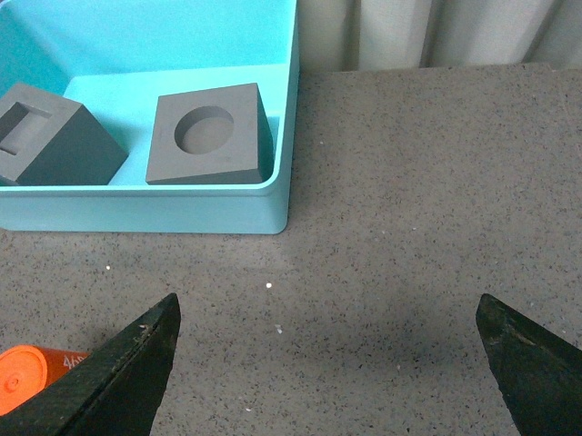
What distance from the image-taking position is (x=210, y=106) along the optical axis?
1.008ft

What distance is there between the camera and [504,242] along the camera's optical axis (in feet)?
1.005

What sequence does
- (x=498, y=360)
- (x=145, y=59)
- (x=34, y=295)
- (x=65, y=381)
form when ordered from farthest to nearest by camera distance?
1. (x=145, y=59)
2. (x=34, y=295)
3. (x=498, y=360)
4. (x=65, y=381)

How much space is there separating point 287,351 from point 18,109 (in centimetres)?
34.0

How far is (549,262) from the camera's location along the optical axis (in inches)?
11.57

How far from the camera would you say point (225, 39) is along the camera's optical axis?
405 millimetres

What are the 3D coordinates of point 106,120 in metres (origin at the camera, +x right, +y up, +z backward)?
(-0.220, 0.122, -0.428)

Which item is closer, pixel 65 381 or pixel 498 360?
pixel 65 381

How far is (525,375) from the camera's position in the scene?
82mm

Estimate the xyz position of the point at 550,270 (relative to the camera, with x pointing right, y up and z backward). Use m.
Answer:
(0.210, -0.039, -0.291)

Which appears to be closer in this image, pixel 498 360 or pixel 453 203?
pixel 498 360

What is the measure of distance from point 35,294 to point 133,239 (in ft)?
0.341

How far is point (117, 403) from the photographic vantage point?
70 mm

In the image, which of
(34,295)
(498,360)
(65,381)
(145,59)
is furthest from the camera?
(145,59)

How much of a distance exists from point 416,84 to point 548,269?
22.8cm

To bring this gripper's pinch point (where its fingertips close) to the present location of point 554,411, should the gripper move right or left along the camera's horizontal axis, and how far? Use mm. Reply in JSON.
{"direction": "right", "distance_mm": 47}

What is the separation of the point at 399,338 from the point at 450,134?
208 mm

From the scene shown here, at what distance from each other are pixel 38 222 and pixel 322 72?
337 mm

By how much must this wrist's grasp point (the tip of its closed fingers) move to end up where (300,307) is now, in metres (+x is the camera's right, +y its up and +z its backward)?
(0.000, -0.049, -0.203)

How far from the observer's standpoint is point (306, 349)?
0.948 feet

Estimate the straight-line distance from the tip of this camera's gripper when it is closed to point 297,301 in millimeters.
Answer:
211

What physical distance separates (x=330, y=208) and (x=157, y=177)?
154 millimetres

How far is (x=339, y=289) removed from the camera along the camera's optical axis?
1.006ft

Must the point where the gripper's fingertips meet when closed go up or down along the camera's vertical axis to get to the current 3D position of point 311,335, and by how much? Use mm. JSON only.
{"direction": "down", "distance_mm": 69}

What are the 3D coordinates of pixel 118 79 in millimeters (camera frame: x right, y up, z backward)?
(-219, 182, -455)

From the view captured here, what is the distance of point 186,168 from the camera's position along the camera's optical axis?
0.281 metres

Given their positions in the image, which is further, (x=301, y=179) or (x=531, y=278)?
(x=301, y=179)
